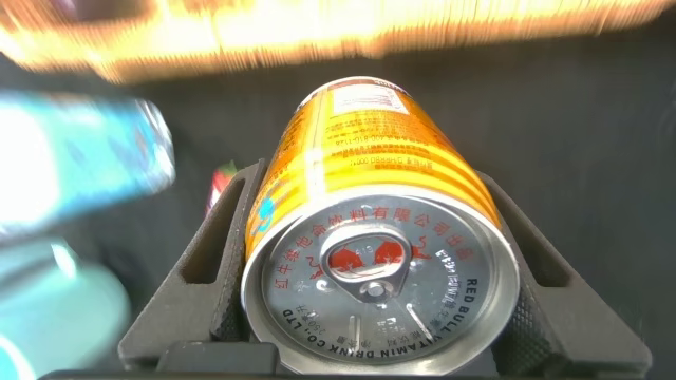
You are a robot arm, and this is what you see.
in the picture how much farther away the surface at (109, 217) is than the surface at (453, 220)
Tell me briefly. Estimated 20.5 centimetres.
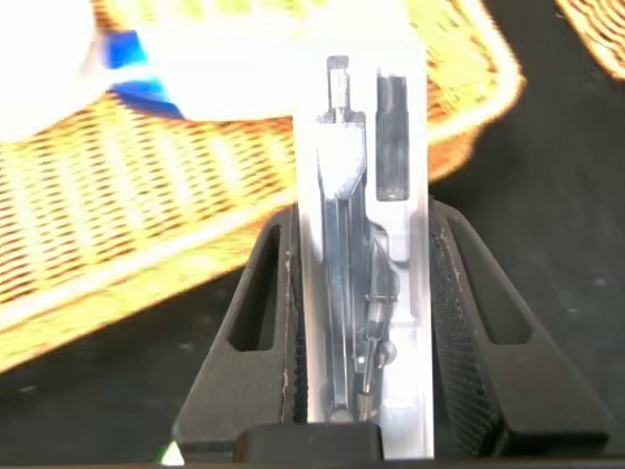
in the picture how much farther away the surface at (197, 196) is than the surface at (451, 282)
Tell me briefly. Estimated 15.0 centimetres.
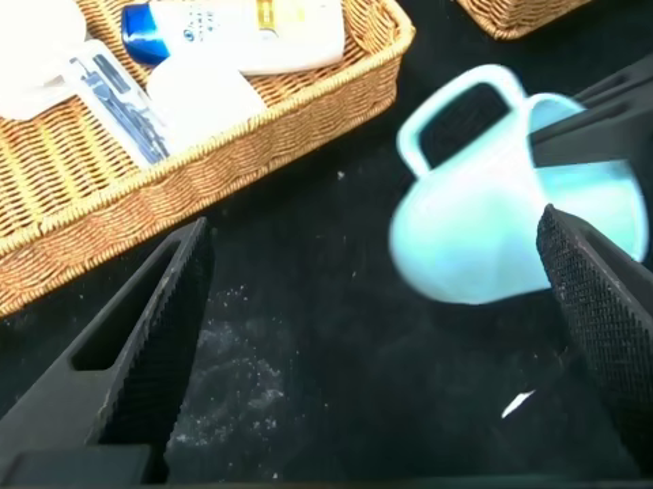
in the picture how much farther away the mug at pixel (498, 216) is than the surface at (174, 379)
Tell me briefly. Estimated 9.5 centimetres.
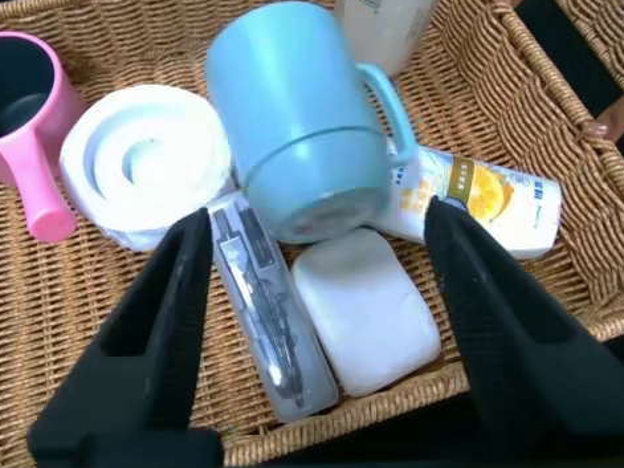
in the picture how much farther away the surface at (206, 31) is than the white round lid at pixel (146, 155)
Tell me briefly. Estimated 5.9 centimetres.
